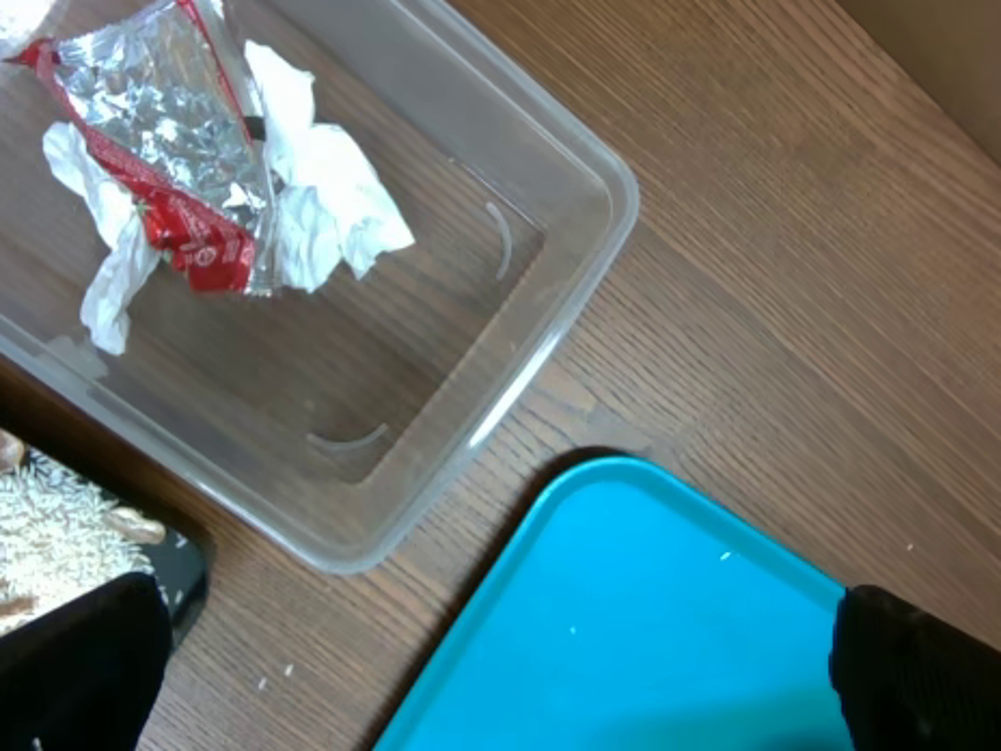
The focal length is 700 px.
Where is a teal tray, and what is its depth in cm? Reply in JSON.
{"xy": [637, 642], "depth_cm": 36.5}
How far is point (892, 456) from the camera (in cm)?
39.2
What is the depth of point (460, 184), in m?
0.350
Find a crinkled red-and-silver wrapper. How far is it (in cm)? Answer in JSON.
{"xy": [147, 80], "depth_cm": 27.1}
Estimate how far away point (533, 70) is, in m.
0.356
